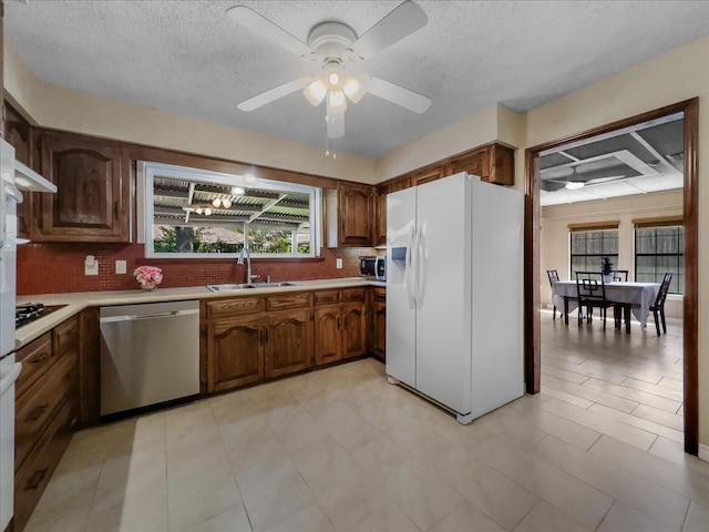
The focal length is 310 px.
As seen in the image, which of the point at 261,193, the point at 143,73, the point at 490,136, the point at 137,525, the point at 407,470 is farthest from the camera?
the point at 261,193

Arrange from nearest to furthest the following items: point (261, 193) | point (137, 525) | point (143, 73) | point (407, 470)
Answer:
point (137, 525), point (407, 470), point (143, 73), point (261, 193)

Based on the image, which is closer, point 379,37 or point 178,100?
point 379,37

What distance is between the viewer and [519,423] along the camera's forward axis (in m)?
2.18

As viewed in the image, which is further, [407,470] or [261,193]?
[261,193]

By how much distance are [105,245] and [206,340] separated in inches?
47.1

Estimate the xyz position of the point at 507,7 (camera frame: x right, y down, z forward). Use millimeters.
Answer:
(784, -1322, 1563)

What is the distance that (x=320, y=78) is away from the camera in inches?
69.8

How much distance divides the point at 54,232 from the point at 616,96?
4.18 m

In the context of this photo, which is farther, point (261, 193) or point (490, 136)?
point (261, 193)

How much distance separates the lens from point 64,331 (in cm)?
182

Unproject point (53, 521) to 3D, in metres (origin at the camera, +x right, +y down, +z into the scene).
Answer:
(-1.34, 1.14, 1.37)

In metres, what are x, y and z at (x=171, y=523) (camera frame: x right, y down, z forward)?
(-0.82, 1.15, 1.37)

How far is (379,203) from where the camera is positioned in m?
4.00

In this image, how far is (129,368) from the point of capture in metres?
2.22

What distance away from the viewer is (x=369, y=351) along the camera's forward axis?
3537 mm

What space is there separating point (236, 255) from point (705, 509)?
3656 millimetres

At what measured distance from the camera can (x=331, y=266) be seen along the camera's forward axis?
3.91 metres

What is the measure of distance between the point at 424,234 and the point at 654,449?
1.97 m

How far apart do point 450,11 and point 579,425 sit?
2738 mm

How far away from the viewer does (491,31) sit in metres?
1.73

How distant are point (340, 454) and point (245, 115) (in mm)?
2804

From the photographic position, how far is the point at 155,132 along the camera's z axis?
8.59 ft
